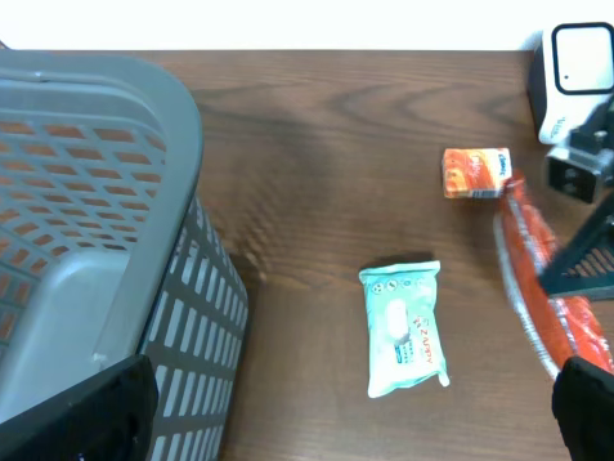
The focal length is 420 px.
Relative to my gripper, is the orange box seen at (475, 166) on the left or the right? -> right
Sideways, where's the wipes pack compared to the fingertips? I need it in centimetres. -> 5.3 cm right
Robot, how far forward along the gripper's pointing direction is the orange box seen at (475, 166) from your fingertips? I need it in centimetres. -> approximately 39.1 cm
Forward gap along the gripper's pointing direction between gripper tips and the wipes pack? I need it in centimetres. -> approximately 23.0 cm
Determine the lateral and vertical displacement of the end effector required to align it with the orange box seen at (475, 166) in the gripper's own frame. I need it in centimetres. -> 14.1 cm right, 6.9 cm down
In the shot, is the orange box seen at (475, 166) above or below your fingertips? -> above
